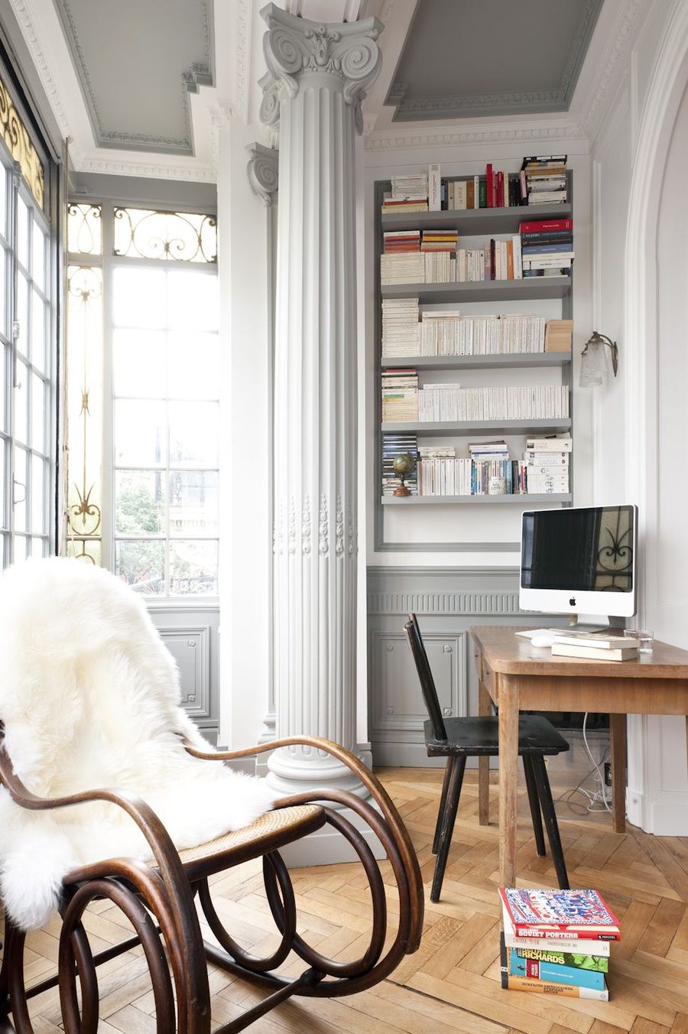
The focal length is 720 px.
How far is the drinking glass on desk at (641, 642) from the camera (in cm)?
228.9
